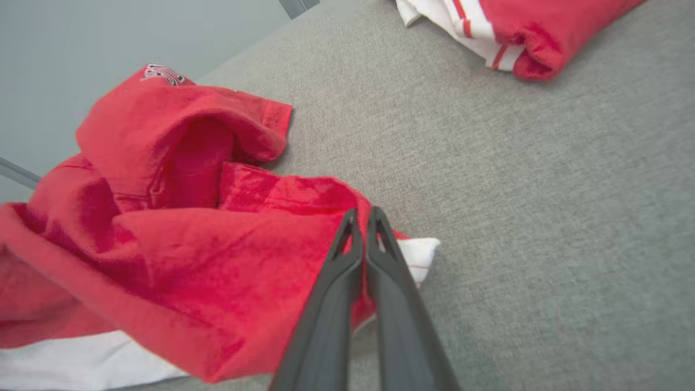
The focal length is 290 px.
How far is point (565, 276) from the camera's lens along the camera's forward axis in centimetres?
10.3

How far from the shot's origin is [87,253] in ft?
0.424

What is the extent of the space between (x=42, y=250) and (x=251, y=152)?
10.7 centimetres

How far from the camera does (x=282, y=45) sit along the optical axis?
0.306 meters

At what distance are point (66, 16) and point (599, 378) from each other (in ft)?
3.074

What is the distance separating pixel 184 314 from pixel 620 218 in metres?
0.174

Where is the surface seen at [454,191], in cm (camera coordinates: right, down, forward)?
(5.0, -0.2, 13.4)

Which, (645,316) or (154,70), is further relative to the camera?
(154,70)

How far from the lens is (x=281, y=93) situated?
24.3 centimetres

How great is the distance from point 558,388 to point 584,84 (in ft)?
0.418

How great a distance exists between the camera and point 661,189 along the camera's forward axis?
3.92 inches

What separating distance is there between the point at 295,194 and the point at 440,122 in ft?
0.280

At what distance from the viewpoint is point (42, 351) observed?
6.21 inches

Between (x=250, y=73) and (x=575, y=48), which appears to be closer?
(x=575, y=48)

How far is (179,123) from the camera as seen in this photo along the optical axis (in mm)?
148

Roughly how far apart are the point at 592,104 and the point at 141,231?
0.667ft

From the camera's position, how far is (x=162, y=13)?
0.602 metres

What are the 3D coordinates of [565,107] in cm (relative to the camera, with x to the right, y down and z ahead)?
(9.9, -4.0, 12.9)

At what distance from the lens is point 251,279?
0.123m

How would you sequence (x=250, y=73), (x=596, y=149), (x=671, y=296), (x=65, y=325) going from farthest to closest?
(x=250, y=73)
(x=65, y=325)
(x=596, y=149)
(x=671, y=296)

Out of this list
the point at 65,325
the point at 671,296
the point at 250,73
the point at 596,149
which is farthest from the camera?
the point at 250,73

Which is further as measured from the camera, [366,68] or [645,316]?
[366,68]

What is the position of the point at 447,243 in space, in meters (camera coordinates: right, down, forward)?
(0.043, 0.021, 0.125)
